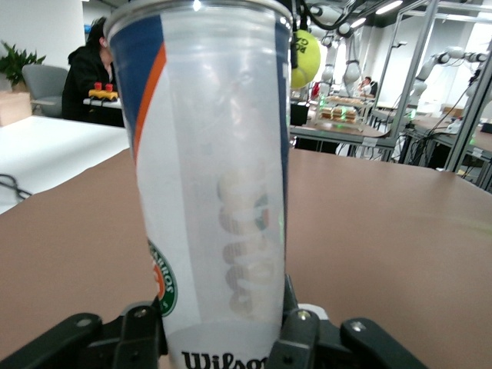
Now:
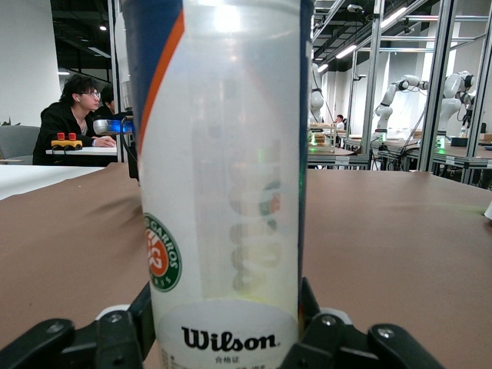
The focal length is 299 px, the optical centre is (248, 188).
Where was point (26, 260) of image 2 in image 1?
[134, 248]
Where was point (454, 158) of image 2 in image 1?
[482, 151]
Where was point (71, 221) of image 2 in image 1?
hidden
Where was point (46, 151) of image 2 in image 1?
[84, 101]
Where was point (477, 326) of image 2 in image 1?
[481, 351]
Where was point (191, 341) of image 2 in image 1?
moved
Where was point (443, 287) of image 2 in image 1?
[459, 313]
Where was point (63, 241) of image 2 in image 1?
hidden
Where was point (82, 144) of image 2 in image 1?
[117, 96]
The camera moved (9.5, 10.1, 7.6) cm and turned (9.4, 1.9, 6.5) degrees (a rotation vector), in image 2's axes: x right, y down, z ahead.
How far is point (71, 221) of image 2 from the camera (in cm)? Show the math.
Match in image 1: hidden, so can't triangulate
Depth by eye ~ 50.5 cm
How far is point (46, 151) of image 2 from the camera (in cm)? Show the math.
Match in image 1: (84, 101)
Lens distortion: small
Without the rotation = (84, 101) rotated by (-9.4, -1.9, -6.5) degrees = (70, 170)
Shift in x = 70 - 46 = 24 px
Pixels from centre = 70 - 248 = -178 px
Depth = (focal length * move right - pixels from centre * move ahead) / shift = (299 * 9.5 - (-178) * 7.6) / 24 = (2840.5 - (-1352.8)) / 24 = 4193.3 / 24 = 174.7 cm
